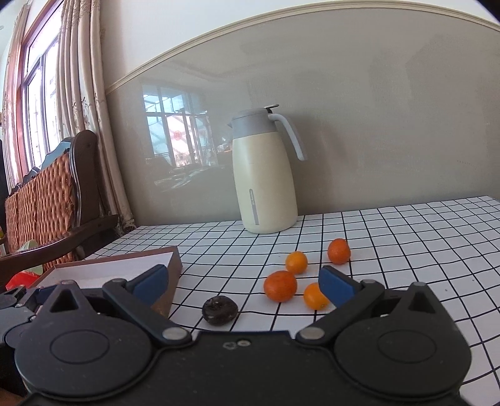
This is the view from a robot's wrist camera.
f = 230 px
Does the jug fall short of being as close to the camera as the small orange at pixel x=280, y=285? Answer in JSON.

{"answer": "yes"}

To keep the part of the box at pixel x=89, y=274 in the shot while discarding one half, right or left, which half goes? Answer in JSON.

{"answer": "right"}

